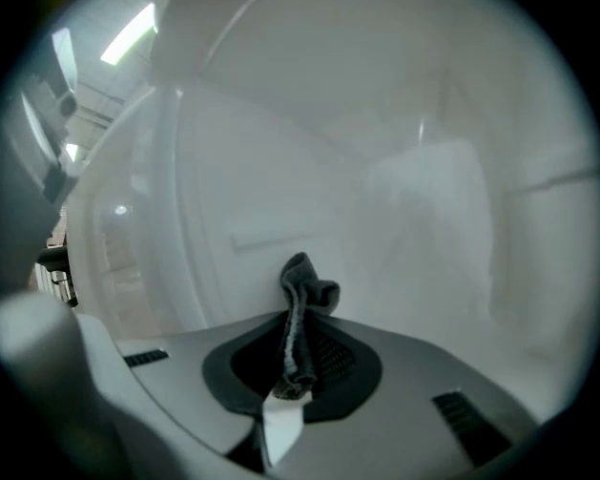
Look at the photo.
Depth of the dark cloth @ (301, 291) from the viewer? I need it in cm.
Depth: 10.8 centimeters.

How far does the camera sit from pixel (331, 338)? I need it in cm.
Estimated at 7.0 centimeters.

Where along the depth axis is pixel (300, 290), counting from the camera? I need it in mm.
Maybe 109 millimeters.

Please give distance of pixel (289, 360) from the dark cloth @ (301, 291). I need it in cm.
My estimate is 5.0 centimeters.

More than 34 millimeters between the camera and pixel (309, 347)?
Yes

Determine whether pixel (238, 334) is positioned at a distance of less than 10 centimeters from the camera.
Yes

